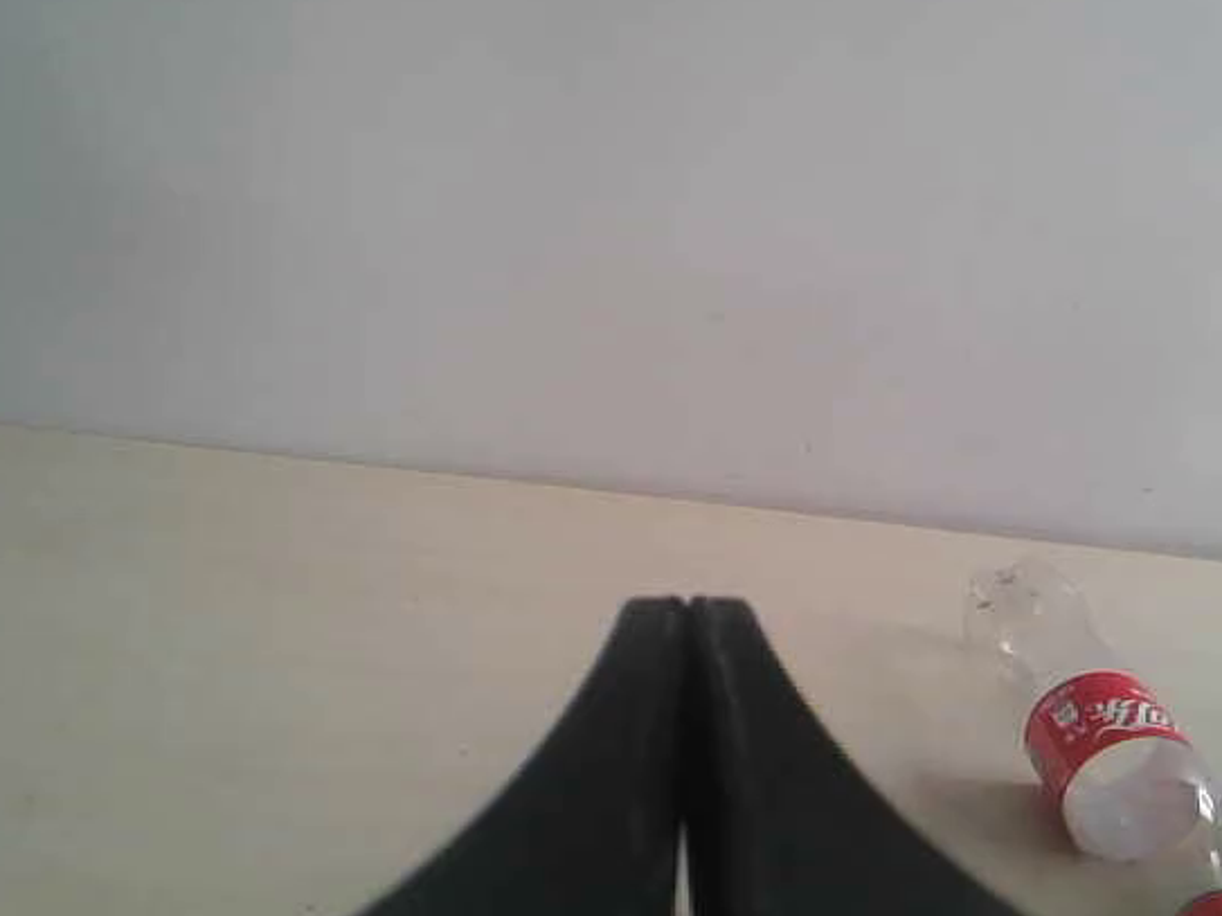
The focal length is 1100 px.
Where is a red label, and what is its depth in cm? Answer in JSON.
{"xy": [1101, 710], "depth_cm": 45.8}
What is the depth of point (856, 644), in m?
0.59
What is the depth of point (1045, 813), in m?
0.48
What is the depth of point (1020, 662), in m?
0.55
